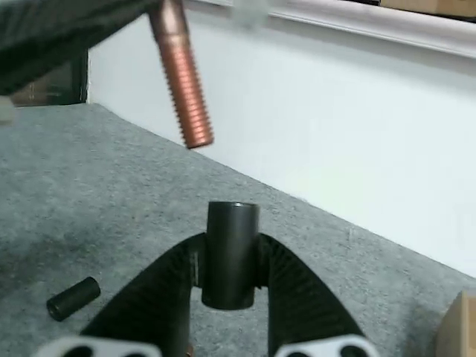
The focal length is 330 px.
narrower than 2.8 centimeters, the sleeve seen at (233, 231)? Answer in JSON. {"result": true}
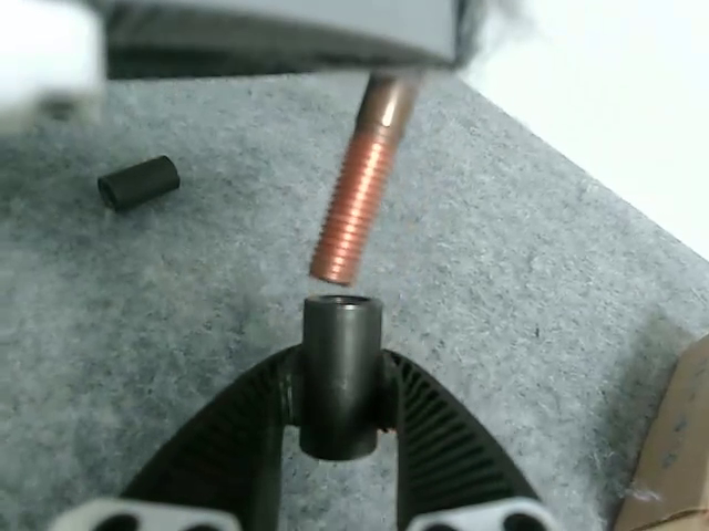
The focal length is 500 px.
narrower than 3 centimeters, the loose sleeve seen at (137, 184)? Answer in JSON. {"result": true}
